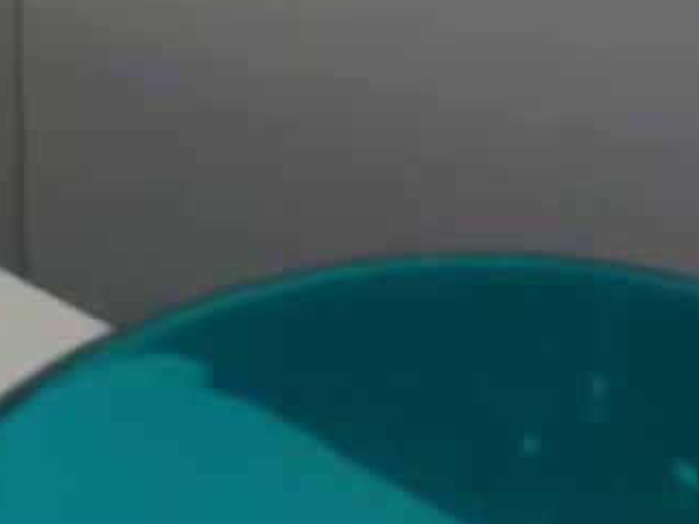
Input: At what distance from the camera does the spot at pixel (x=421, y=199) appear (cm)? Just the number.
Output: 48.2
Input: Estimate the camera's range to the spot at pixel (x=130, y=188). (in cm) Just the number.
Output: 55.5
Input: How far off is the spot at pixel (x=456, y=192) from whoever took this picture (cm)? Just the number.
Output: 47.3
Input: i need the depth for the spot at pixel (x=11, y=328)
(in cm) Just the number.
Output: 37.9
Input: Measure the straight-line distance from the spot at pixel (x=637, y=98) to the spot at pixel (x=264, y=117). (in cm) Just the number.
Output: 14.9
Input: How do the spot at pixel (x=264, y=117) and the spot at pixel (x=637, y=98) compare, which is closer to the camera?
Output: spot at pixel (x=637, y=98)
